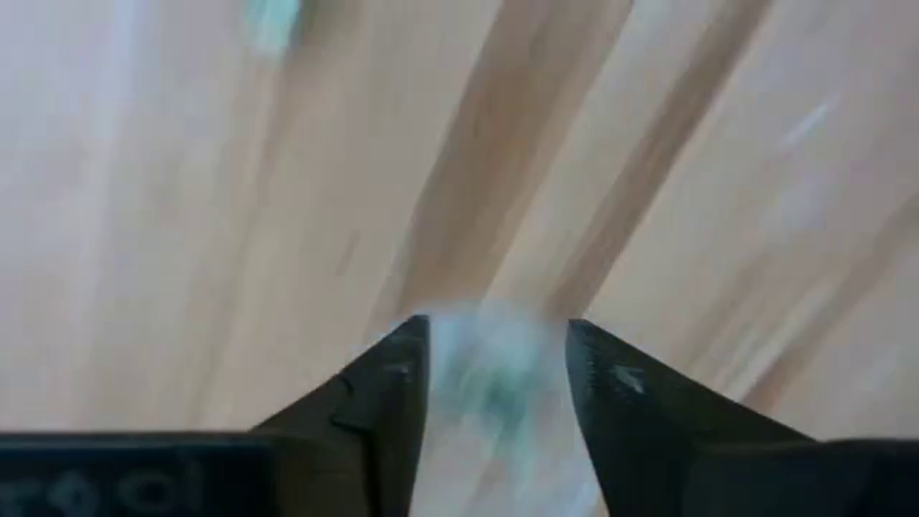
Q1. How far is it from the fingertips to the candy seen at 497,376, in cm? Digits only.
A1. 12.4

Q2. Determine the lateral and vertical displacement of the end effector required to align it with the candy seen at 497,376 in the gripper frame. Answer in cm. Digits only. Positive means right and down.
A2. [0.6, 7.5]

